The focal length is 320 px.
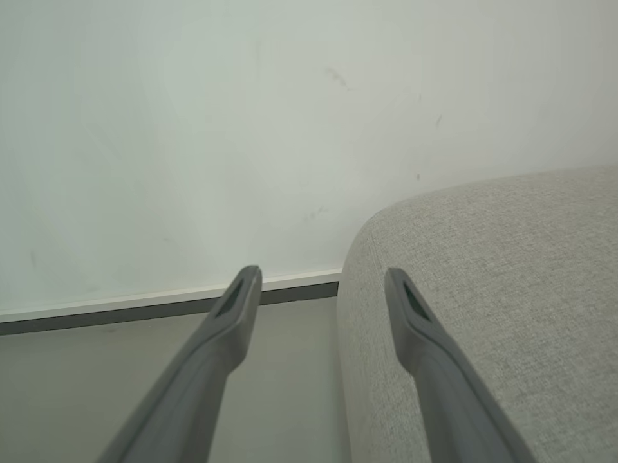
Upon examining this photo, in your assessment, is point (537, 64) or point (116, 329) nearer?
point (537, 64)

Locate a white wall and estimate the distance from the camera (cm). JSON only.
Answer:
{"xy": [174, 128], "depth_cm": 52.3}

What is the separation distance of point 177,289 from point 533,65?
770 millimetres

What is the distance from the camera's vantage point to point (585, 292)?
15.4 cm

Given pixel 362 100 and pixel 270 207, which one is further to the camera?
pixel 270 207

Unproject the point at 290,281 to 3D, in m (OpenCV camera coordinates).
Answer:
(-0.042, 0.107, 0.668)

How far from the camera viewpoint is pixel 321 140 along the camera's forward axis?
0.532 metres

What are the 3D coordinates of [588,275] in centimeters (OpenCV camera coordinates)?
(15.7, 2.4, 16.2)

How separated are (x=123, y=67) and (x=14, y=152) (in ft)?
0.831

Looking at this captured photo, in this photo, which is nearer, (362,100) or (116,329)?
(362,100)

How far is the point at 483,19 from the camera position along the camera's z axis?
0.445m

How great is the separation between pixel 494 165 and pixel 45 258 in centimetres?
89.0

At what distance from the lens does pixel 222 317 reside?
8.6 centimetres

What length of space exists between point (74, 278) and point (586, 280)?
83.0cm

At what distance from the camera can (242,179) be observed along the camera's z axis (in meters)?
0.565

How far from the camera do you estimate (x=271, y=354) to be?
1.945ft

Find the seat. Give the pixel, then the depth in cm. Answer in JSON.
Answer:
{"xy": [559, 269], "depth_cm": 17.2}

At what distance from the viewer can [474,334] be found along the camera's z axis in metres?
0.162

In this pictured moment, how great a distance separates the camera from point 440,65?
47.5 centimetres
